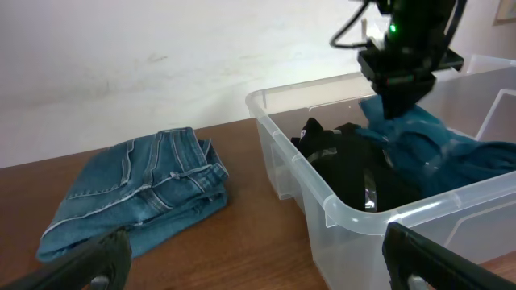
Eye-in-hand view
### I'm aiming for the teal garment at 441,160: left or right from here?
right

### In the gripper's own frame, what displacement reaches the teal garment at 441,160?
203 mm right, then 70 mm down, then 181 mm forward

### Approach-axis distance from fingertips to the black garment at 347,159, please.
about 209 mm

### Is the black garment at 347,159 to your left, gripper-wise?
no

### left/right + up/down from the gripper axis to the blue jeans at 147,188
133 mm left, then 111 mm down

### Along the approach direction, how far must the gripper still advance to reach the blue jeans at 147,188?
about 187 mm

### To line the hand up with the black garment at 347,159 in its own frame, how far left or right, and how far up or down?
107 mm right, then 84 mm down

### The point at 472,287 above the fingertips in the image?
no

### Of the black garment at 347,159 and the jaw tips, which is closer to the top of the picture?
the black garment at 347,159

